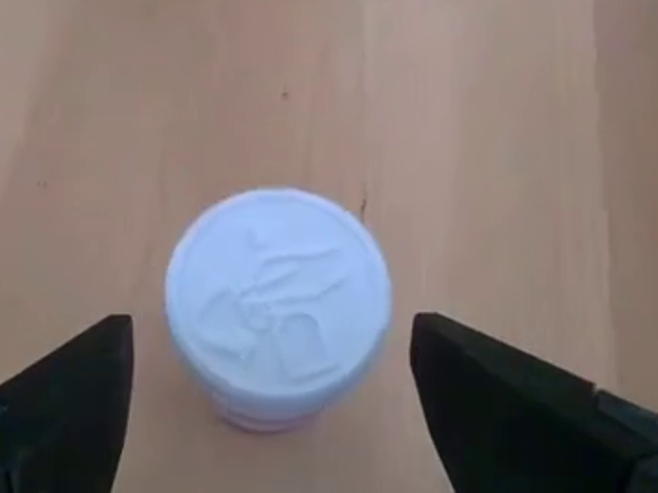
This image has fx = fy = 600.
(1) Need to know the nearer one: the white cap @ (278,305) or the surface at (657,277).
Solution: the white cap @ (278,305)
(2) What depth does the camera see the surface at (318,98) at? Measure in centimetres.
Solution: 20.3 cm
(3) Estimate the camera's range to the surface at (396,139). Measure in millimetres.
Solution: 201 mm
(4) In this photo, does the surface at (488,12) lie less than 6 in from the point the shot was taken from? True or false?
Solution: false
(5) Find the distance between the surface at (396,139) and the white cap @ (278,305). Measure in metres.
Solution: 0.117 m
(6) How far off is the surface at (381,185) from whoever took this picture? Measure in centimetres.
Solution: 19.3 cm
